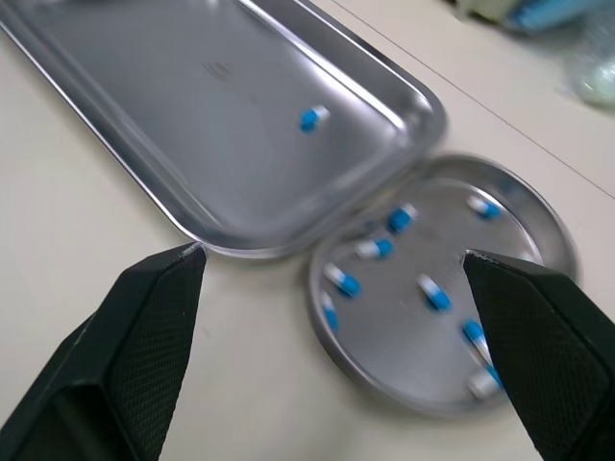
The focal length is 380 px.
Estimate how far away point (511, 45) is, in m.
0.40
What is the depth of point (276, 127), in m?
0.26
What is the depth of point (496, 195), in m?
0.25
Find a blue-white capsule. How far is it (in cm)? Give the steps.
Location: (349, 285)
Edge pixels: (324, 269), (359, 292)
Size in pixels = √((359 − 324)² + (292 − 269)²) = 42 px
Physical size ≈ 2.2 cm
Depth = focal length × physical size ÷ size in pixels = 380 × 2.2 ÷ 42 = 19.9 cm
